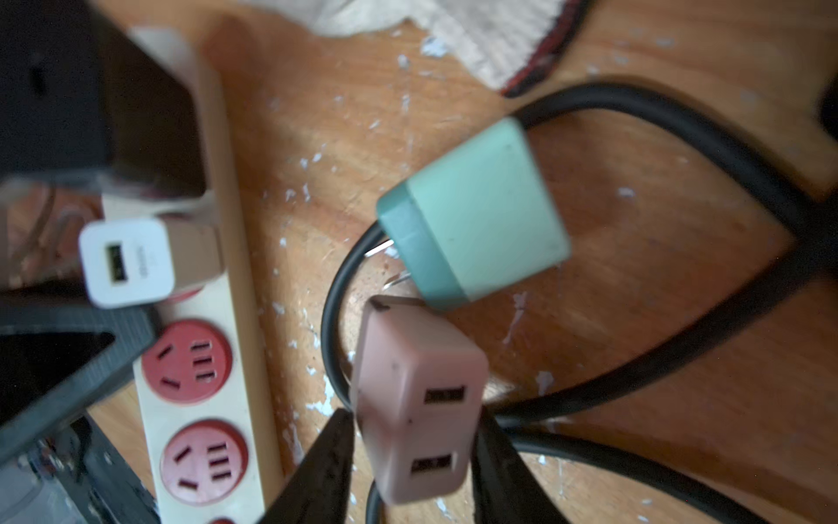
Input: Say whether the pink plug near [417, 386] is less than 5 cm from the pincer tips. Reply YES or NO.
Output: YES
